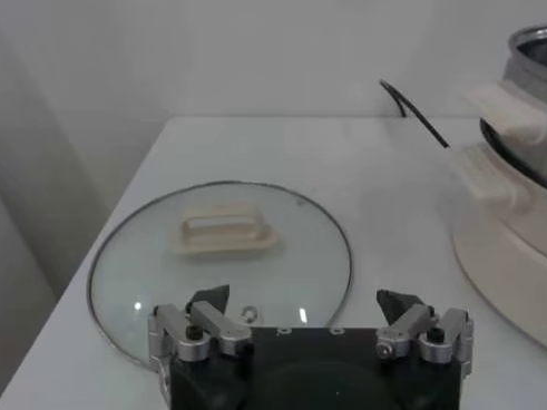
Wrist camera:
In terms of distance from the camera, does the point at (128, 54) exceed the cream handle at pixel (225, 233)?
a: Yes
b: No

a: Yes

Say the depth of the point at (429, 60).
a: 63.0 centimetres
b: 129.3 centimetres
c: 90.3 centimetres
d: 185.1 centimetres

a: 63.0 centimetres

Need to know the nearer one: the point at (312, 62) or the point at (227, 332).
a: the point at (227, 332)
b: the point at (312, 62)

a: the point at (227, 332)

